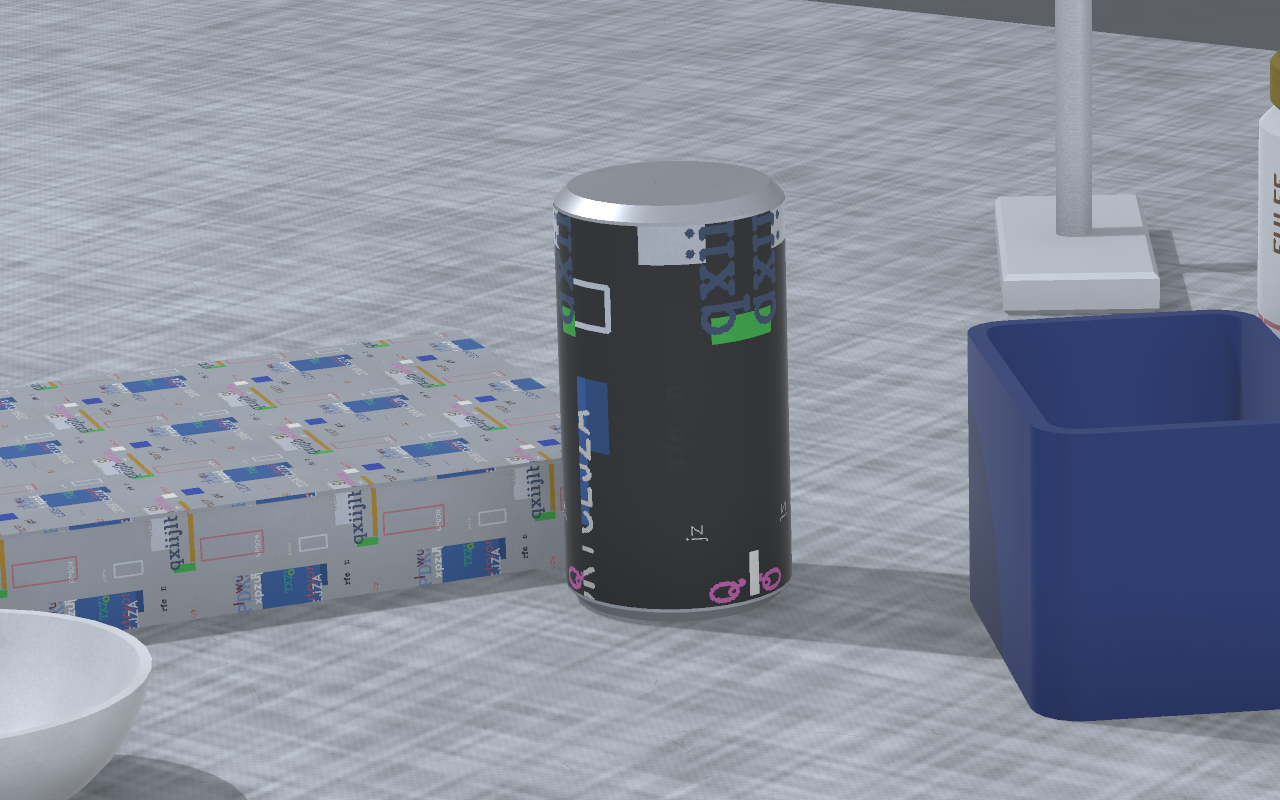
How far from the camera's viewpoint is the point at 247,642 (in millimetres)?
1275

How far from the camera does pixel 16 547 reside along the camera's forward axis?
1.271 metres

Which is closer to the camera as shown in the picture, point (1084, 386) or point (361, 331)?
point (1084, 386)

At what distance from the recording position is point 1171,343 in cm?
128.7

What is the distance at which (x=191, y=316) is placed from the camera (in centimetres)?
164.1

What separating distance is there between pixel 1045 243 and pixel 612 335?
421 mm

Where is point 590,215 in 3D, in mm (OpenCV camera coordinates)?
(-14, -52, 1255)

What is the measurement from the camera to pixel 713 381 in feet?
4.135

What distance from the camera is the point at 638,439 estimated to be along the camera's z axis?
126.5 centimetres

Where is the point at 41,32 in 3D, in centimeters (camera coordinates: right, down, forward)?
(-29.3, -18.0, 219.6)

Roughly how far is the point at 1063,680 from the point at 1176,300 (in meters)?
0.455

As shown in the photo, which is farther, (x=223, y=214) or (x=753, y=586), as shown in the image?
(x=223, y=214)

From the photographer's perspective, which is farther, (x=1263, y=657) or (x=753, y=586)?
(x=753, y=586)

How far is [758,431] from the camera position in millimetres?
1273

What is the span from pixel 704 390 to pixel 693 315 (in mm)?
22

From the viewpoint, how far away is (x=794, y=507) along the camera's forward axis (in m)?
1.387

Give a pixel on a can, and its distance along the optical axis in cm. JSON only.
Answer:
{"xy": [673, 389], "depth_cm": 125.9}

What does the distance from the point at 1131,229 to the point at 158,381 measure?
417 mm
